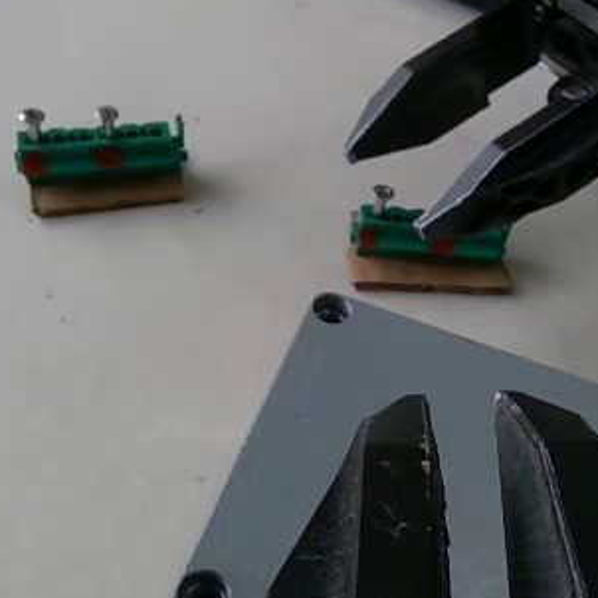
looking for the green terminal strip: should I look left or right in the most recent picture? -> left
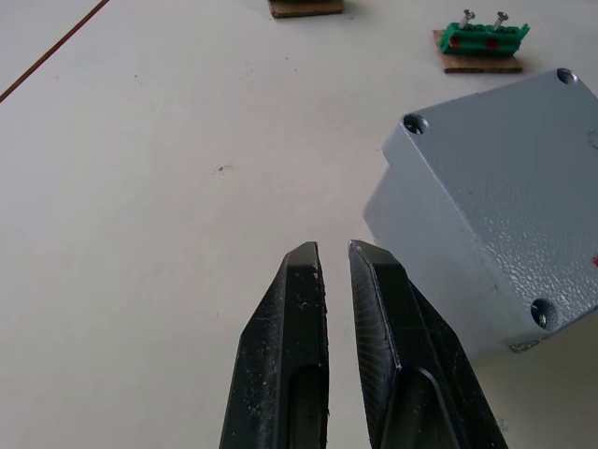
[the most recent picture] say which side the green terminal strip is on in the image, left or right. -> right
